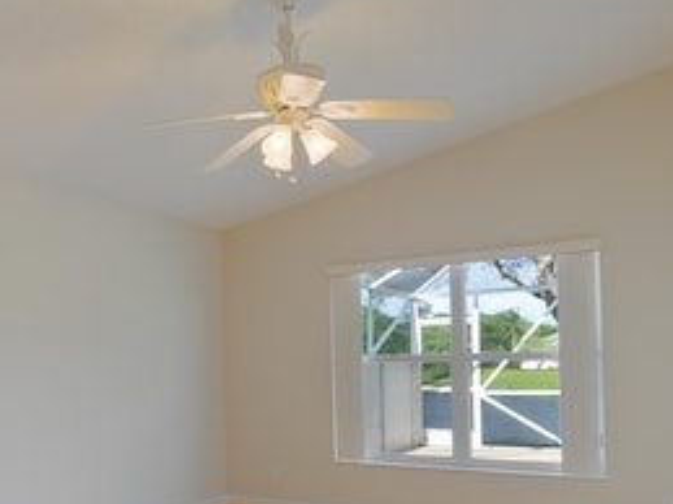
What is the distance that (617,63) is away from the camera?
5.20 m

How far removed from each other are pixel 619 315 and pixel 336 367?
6.68 feet

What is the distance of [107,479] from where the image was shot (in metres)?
4.95

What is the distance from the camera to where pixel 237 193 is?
5786 mm

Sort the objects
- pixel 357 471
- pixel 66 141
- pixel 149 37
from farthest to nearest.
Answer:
pixel 357 471
pixel 66 141
pixel 149 37

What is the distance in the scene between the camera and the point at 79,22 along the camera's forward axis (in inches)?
122

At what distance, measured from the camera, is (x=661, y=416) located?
5225 mm

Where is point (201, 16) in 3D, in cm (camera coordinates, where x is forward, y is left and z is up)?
(329, 60, 99)

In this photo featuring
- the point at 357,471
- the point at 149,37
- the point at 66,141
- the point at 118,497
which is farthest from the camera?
the point at 357,471

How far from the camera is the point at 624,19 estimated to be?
15.1 feet

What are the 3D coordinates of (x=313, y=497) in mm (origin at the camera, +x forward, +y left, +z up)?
(6059, 201, -2030)

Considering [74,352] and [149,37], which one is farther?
[74,352]

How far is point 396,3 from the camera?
365cm

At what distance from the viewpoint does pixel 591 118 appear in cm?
564

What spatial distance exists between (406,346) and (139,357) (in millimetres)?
2148

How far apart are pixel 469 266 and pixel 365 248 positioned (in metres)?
0.79

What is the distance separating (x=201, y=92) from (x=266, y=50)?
1.49 feet

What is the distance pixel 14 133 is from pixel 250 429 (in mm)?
3464

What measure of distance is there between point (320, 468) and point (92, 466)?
2.01m

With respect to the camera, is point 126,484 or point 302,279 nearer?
point 126,484

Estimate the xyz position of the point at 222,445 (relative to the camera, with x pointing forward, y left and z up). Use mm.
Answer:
(6399, 1012, -1713)

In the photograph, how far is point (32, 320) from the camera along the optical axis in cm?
444
